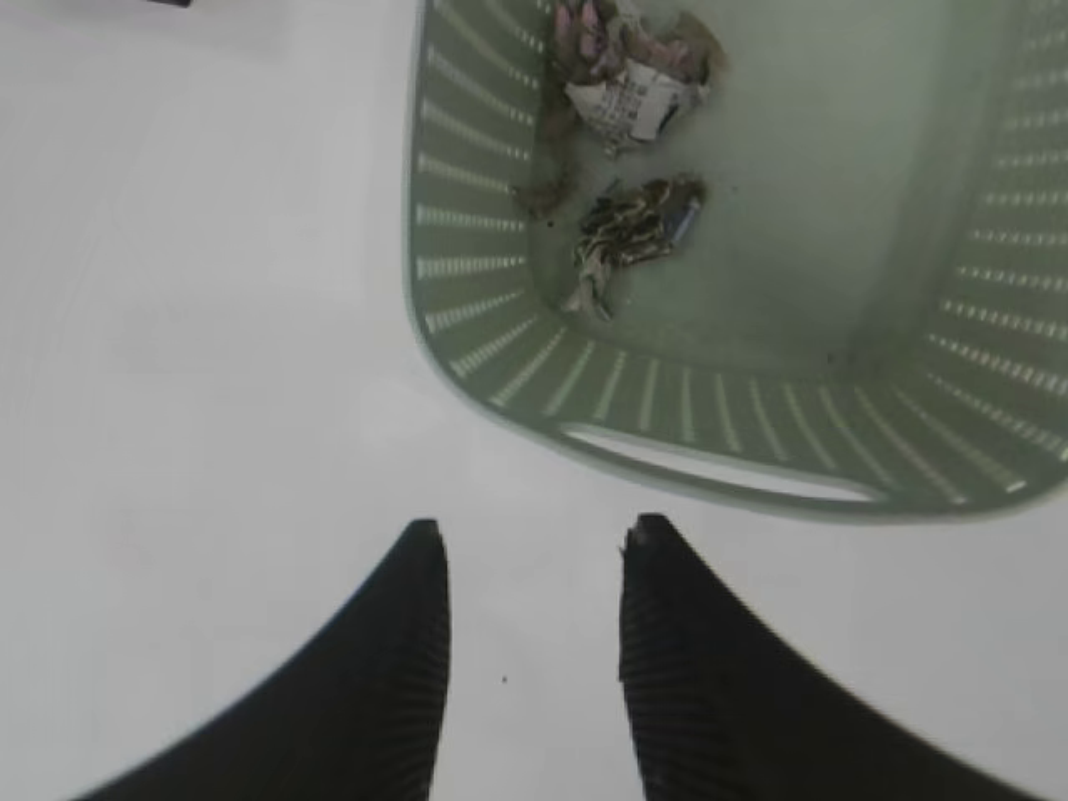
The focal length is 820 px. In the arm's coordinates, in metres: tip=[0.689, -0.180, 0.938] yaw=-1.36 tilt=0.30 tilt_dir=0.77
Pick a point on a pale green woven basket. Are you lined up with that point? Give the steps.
Pale green woven basket: at (851, 337)
Spot straight below the gripper: (575, 418)
Gap right in the picture ~ 0.076 m
Gap up in the picture ~ 0.012 m
Picture right, in the arm's axes = (cos(yaw), sin(yaw)) = (cos(-1.36), sin(-1.36)) = (0.209, -0.978)
Picture up, in the arm's axes = (-sin(yaw), cos(yaw)) = (0.978, 0.209)
Move = gap right * picture right + gap up * picture up = 0.076 * (0.209, -0.978) + 0.012 * (0.978, 0.209) = (0.028, -0.072) m
Target = tip + move = (0.689, -0.180) + (0.028, -0.072) = (0.717, -0.252) m
Length of the move = sqrt(0.028**2 + (-0.072)**2) = 0.077 m
Lined up (within 0.02 m)? 0.077 >= 0.02, so no
